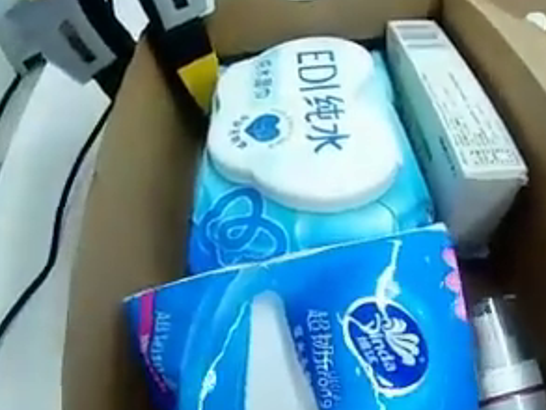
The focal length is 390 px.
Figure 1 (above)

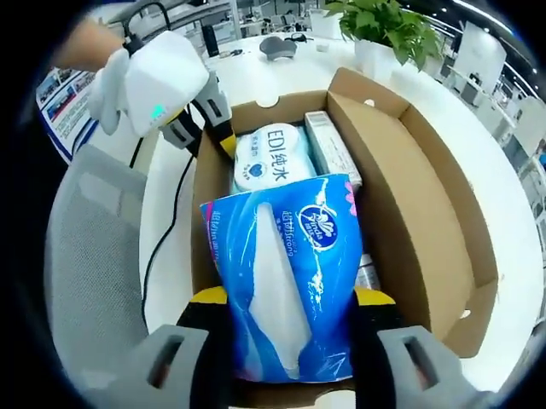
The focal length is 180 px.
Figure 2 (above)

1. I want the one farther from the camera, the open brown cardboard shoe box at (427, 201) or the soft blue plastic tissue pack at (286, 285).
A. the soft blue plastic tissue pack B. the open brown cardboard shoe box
B
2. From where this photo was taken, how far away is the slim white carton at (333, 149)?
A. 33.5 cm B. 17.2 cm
B
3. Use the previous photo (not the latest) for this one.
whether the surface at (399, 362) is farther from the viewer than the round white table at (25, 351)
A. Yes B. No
B
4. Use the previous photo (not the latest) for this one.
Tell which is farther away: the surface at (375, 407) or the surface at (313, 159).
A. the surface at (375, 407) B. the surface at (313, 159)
B
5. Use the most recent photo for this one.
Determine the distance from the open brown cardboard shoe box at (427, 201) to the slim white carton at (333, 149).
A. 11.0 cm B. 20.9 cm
A
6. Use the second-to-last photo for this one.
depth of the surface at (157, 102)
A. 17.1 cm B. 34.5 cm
A
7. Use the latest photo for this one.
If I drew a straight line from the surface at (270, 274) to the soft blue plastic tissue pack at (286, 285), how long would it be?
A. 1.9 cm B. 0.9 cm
B
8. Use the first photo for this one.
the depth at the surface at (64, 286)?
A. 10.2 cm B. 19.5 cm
B
